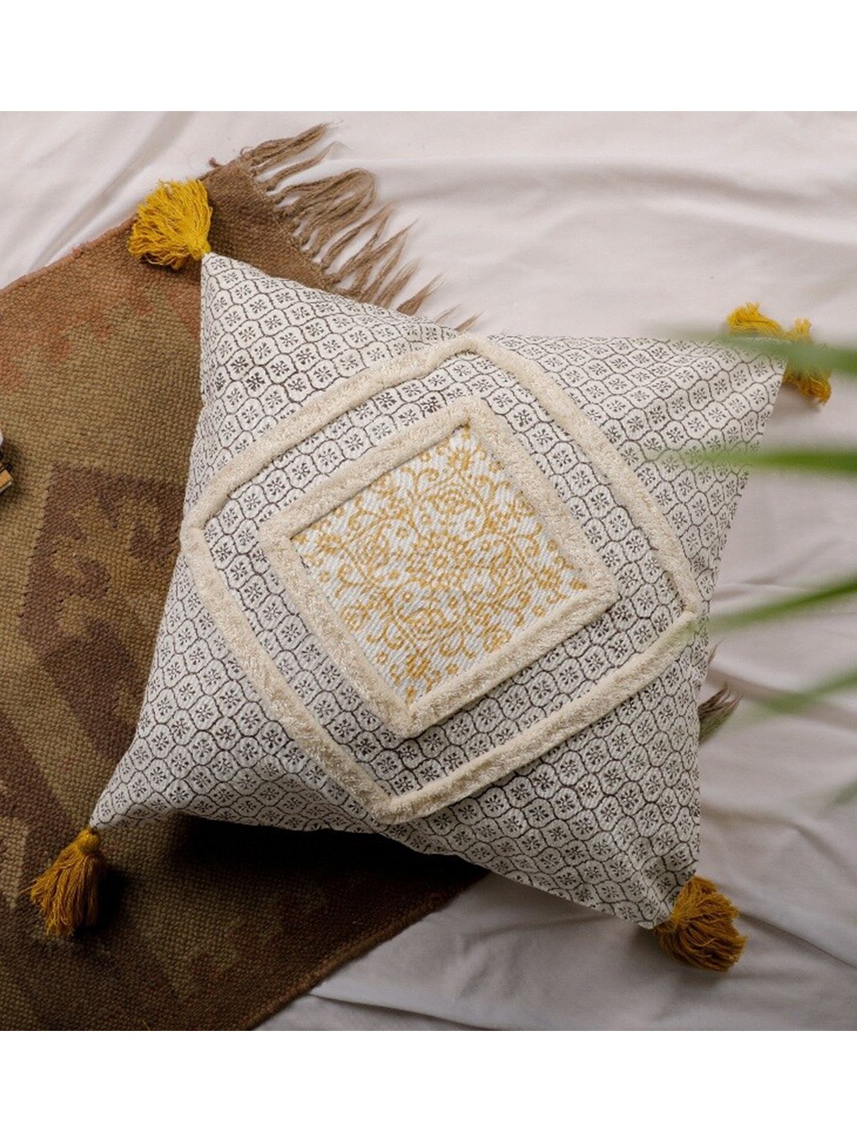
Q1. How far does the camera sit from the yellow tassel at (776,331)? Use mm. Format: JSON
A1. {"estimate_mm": 1206}

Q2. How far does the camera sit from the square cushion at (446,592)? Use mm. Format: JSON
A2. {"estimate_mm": 974}

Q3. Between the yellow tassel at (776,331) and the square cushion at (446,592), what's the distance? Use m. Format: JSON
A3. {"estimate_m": 0.407}

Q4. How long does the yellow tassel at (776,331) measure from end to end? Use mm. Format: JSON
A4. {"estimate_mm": 101}

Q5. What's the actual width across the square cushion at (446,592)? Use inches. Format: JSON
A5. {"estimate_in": 14.9}

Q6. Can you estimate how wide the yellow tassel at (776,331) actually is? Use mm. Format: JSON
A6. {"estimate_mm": 53}

